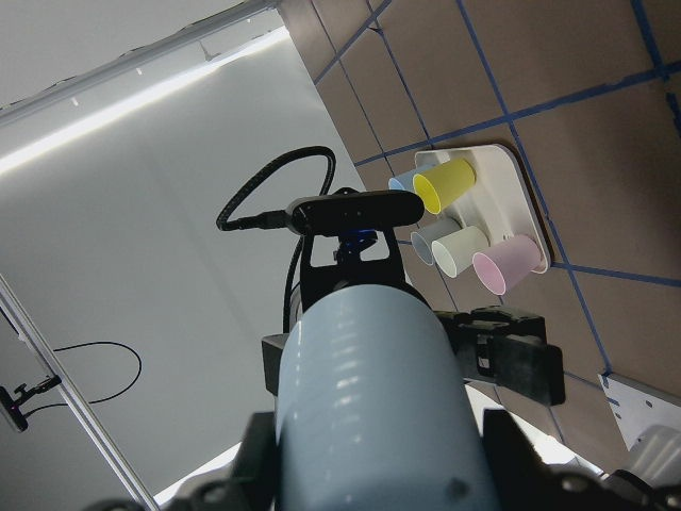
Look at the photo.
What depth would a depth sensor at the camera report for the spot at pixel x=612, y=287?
about 67.2 cm
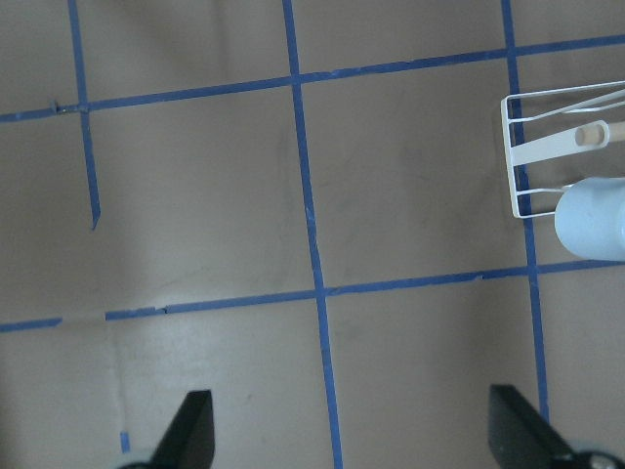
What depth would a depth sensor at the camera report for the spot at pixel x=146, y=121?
about 51.3 cm
